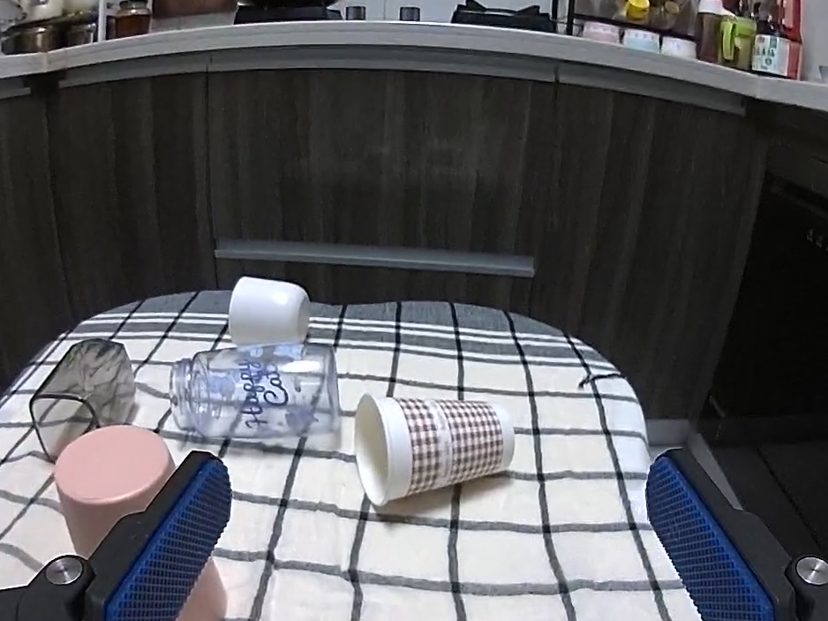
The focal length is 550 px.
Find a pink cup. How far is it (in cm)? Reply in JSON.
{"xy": [113, 473], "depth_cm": 19.9}
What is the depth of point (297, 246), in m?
0.956
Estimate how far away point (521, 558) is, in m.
0.306
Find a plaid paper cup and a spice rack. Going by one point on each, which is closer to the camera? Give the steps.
Plaid paper cup: at (412, 445), depth: about 32.0 cm
Spice rack: at (574, 3), depth: about 108.7 cm
Depths: 32.0 < 108.7
Closer: plaid paper cup
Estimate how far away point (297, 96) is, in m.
0.843
